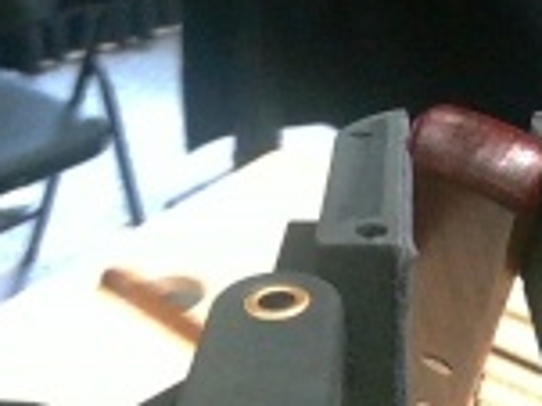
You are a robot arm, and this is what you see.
Operator: Find the distance between the wooden utensil seen at column 461, row 264 and the camera. Report lengths in m. Round it. Number only.
Robot: 0.1
Operator: So how far away from us is point column 80, row 296 in this picture? Report lengths in m. Round it. Number only.
Robot: 0.6
Operator: Okay, point column 493, row 246 versus point column 141, row 77: which one's closer to the camera?
Robot: point column 493, row 246
Operator: distance camera point column 48, row 271
Report lengths in m. Round it. Number only.
Robot: 1.6
Operator: Does point column 1, row 123 appear closer to the camera than point column 44, row 217 in this picture? (Y/N)
Robot: Y.
Operator: how far away is point column 296, row 84 from the camera in this shot
Report lengths in m. Round it. Number only.
Robot: 1.7
